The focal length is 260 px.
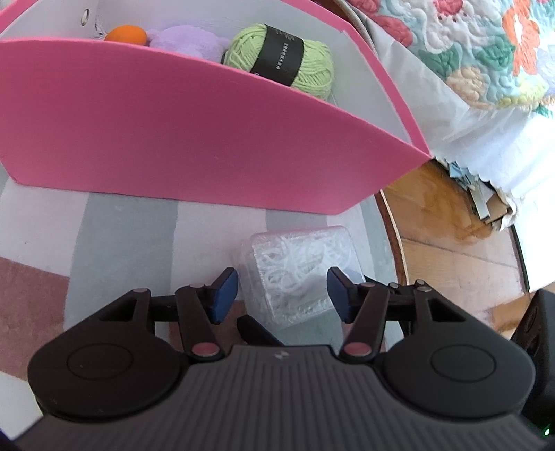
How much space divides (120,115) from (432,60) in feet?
1.120

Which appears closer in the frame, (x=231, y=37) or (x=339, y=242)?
(x=339, y=242)

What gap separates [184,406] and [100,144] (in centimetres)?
11.7

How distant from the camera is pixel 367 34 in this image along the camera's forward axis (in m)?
0.246

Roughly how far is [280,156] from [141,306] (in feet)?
0.333

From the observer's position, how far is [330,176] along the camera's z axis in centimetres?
16.7

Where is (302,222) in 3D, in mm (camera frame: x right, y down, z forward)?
(20, 7, 218)

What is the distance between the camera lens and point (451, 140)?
1.352 ft

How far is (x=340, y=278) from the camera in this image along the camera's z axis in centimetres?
12.2

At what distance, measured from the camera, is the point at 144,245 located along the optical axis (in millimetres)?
142

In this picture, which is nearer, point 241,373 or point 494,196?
point 241,373

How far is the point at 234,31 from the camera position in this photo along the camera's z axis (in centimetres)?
22.7

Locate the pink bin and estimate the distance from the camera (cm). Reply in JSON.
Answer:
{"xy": [207, 138], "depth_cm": 11.5}

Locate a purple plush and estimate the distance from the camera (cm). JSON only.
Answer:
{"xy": [187, 41], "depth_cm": 19.0}

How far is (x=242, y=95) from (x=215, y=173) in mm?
59

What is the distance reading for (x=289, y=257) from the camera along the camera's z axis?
15.5 centimetres

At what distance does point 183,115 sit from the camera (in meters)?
0.099

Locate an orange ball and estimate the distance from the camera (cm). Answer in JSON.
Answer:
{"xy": [127, 35], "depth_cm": 16.2}

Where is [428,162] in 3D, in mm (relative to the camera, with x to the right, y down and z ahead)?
(343, -117, 516)
